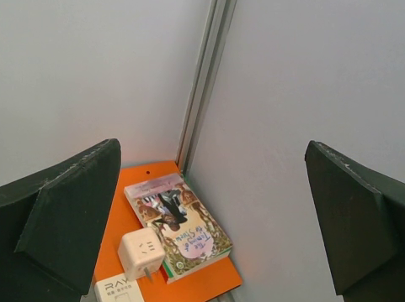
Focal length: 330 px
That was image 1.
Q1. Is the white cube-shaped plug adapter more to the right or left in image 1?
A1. left

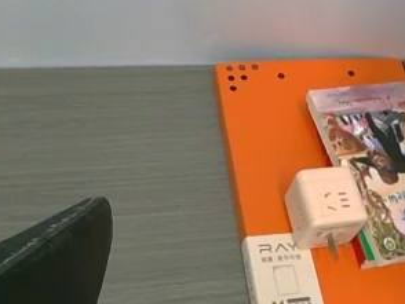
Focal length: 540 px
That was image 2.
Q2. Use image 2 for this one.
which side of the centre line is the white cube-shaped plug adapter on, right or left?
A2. right

